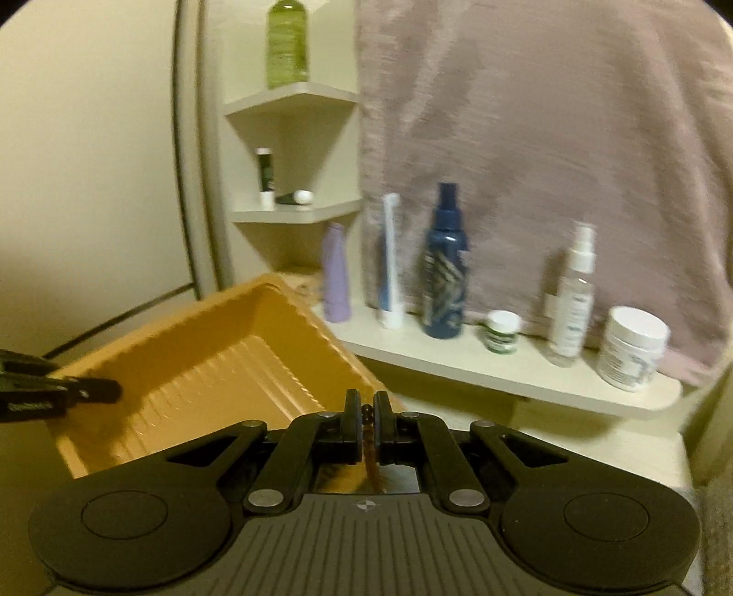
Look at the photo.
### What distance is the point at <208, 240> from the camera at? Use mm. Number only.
507

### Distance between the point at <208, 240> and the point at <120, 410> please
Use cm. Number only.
35.2

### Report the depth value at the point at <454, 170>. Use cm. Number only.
30.7

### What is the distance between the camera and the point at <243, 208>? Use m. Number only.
0.374

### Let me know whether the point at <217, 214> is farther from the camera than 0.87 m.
no

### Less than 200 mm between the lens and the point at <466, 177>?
no

